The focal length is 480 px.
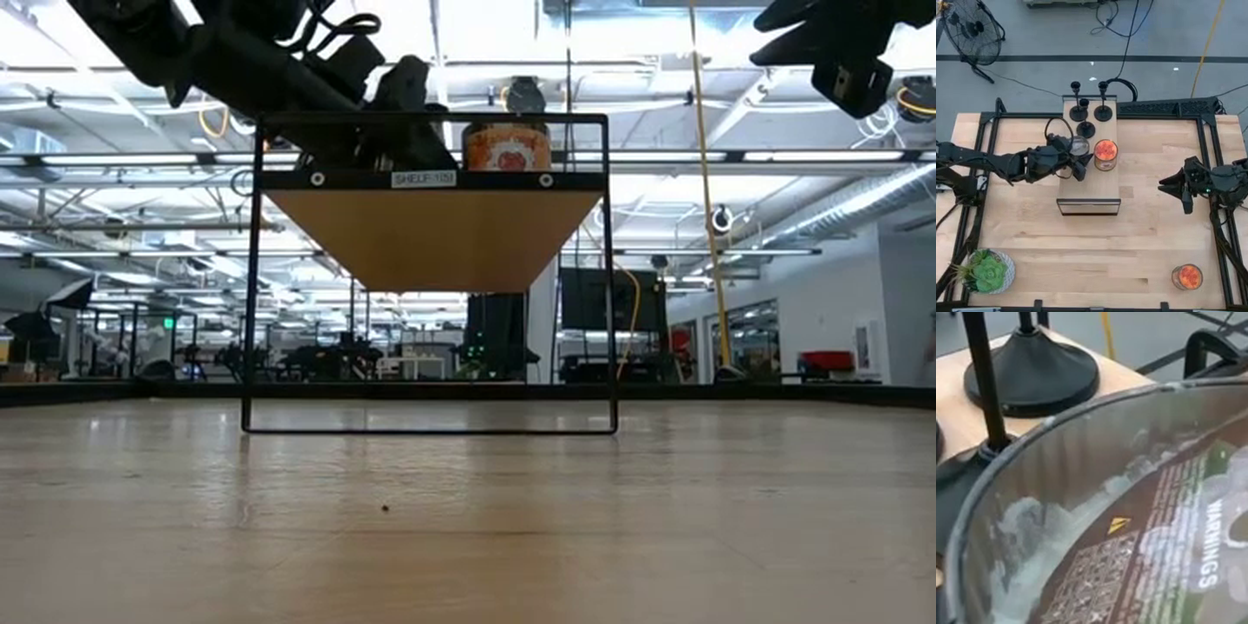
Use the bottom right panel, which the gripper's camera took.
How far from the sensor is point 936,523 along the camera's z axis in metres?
0.168

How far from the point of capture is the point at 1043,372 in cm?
23.9

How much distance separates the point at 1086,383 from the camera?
0.242 m

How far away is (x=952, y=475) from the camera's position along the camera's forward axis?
17.9cm

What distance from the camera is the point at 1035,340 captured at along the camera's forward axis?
0.246 meters

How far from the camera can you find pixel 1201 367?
58.5 centimetres

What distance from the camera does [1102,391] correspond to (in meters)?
0.249

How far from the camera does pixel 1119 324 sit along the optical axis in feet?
8.568

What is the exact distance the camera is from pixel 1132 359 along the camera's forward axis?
229.3cm
